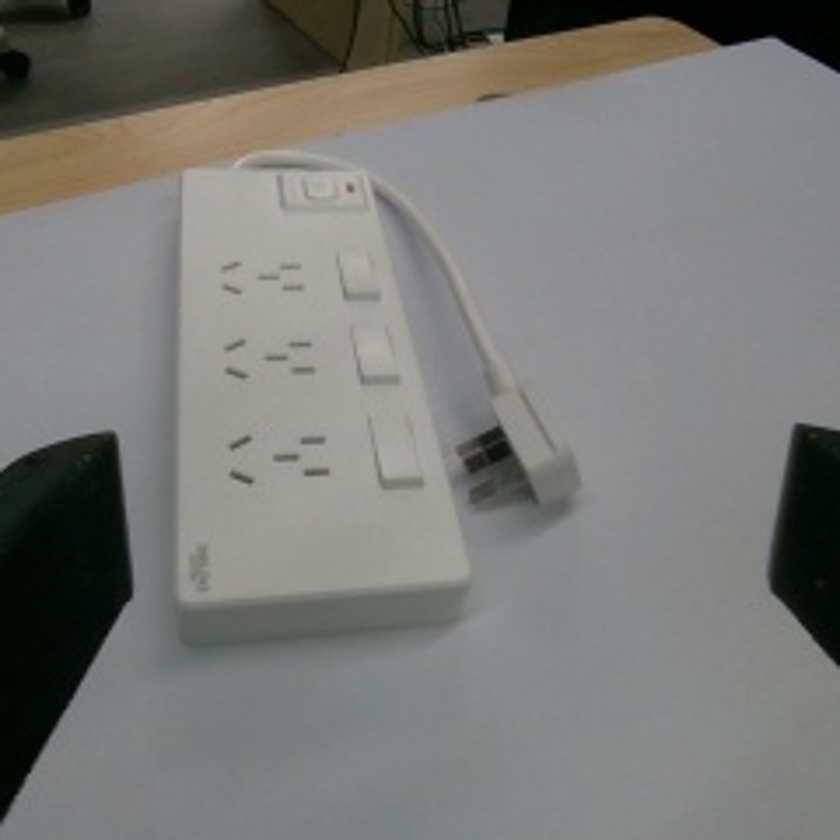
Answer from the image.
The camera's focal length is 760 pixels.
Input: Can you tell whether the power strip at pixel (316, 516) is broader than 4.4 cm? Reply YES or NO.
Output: YES
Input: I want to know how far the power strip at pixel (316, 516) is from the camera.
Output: 22.9 cm
